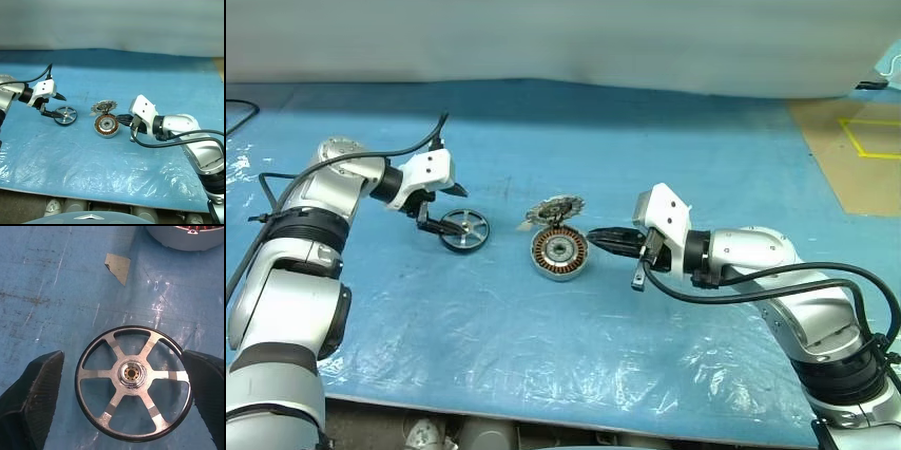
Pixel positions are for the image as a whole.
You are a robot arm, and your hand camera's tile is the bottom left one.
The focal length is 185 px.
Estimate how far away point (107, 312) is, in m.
0.175
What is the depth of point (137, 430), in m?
0.152
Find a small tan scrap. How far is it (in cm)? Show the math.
Pixel: (118, 267)
Endpoints: (107, 266), (128, 272)
Apparent span = √((128 - 107)² + (272 - 266)²) = 22 px
Real span ≈ 2.1 cm
Depth = focal length × real span / apparent span = 185 × 2.1 / 22 = 17.7 cm
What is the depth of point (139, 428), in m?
0.152
